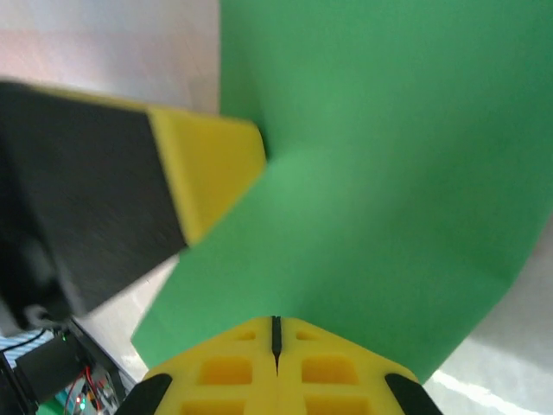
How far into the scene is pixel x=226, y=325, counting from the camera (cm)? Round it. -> I'd say 17 centimetres.
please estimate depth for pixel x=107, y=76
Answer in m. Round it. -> It's about 0.16 metres away.
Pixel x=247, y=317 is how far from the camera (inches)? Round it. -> Its depth is about 6 inches.
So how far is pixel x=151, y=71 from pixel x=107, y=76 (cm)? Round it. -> roughly 4 centimetres
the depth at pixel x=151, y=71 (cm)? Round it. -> 14 centimetres or so.
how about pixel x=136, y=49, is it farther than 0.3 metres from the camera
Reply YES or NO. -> NO
